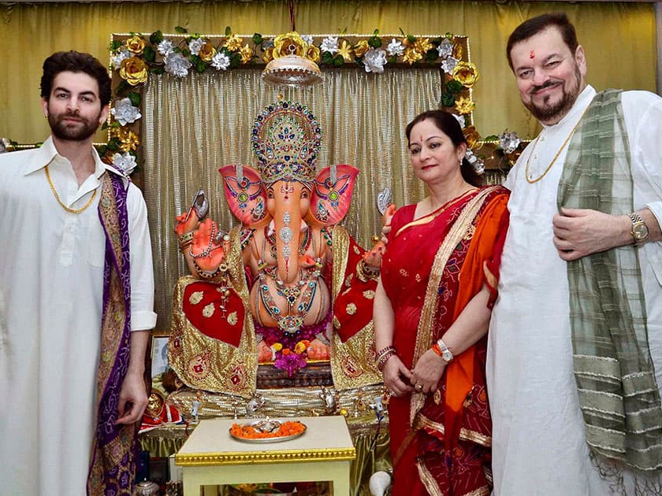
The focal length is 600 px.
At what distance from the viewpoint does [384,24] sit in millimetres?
4930

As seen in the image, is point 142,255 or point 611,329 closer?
point 611,329

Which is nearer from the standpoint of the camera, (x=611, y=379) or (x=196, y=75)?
(x=611, y=379)

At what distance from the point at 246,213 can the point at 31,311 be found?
6.87 ft

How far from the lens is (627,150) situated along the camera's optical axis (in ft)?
5.60

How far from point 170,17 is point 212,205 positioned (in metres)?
1.59

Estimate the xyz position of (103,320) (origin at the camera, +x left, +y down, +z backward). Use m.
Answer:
(0.79, 0.25, -2.10)

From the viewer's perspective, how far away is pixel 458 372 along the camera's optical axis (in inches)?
86.5

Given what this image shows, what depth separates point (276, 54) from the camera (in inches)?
154

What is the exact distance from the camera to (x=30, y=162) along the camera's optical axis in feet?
6.94

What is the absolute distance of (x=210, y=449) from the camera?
243 centimetres

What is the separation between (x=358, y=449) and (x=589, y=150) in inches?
91.6

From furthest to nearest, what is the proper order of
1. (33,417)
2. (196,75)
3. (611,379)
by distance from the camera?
(196,75), (33,417), (611,379)

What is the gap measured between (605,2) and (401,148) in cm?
221

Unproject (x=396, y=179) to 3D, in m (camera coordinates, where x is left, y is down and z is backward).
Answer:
(-0.50, -0.52, -4.58)

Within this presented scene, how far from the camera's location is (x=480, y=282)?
218 cm

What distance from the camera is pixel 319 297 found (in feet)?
13.0

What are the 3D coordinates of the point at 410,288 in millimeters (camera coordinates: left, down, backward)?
(-312, 160, -2379)

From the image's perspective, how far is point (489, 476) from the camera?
2.17m

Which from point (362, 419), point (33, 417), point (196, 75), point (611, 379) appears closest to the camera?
point (611, 379)

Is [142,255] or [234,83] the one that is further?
[234,83]

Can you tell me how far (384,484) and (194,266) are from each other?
6.16 ft

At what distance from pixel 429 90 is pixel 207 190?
1832 millimetres
